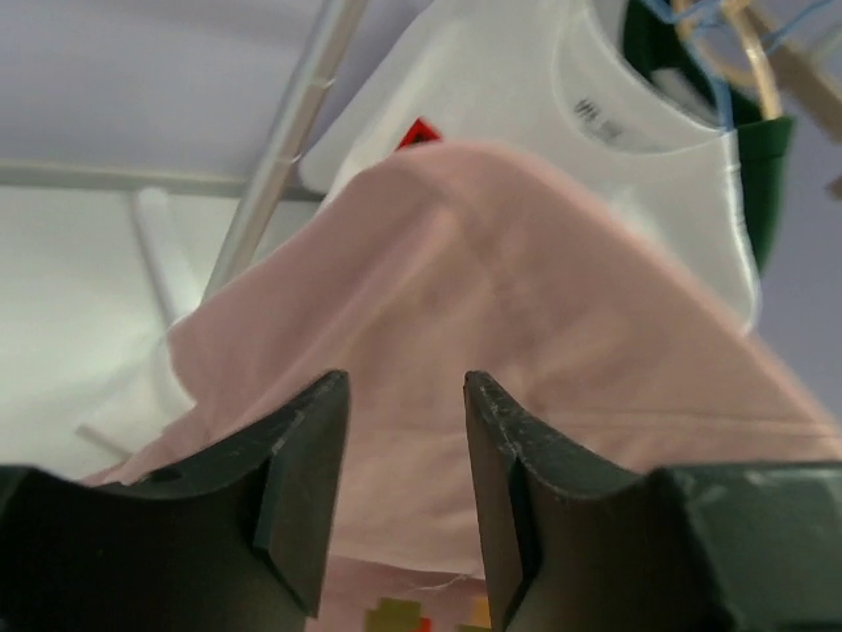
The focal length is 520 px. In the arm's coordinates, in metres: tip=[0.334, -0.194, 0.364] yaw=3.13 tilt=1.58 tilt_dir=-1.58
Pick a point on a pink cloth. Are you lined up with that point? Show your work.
Pink cloth: pixel (463, 257)
Spot straight below the gripper: (205, 602)
Error right in the image ≈ 0.012 m
Error up in the image ≈ 0.040 m
Image right, in the arm's axes = (cos(yaw), sin(yaw)) = (cos(3.13), sin(3.13)) = (-1.000, 0.012)
Image up, in the arm's axes = (-sin(yaw), cos(yaw)) = (-0.012, -1.000)
Move = error right × image right + error up × image up = 0.012 × (-1.000, 0.012) + 0.040 × (-0.012, -1.000) = (-0.012, -0.040) m
Goal = tip + move = (0.334, -0.194) + (-0.012, -0.040) = (0.322, -0.234) m
Distance to move = √((-0.012)² + (-0.040)²) = 0.042 m
Lined up (within 0.02 m)? 0.042 ≥ 0.02, so no
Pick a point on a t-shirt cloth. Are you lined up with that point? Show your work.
T-shirt cloth: pixel (559, 99)
Spot straight below the gripper: (205, 602)
Error right in the image ≈ 0.148 m
Error up in the image ≈ 0.341 m
Image right, in the arm's axes = (cos(yaw), sin(yaw)) = (cos(3.13), sin(3.13)) = (-1.000, 0.012)
Image up, in the arm's axes = (-sin(yaw), cos(yaw)) = (-0.012, -1.000)
Move = error right × image right + error up × image up = 0.148 × (-1.000, 0.012) + 0.341 × (-0.012, -1.000) = (-0.152, -0.339) m
Goal = tip + move = (0.334, -0.194) + (-0.152, -0.339) = (0.182, -0.533) m
Distance to move = √((-0.152)² + (-0.339)²) = 0.372 m
Lined up (within 0.02 m)? 0.372 ≥ 0.02, so no
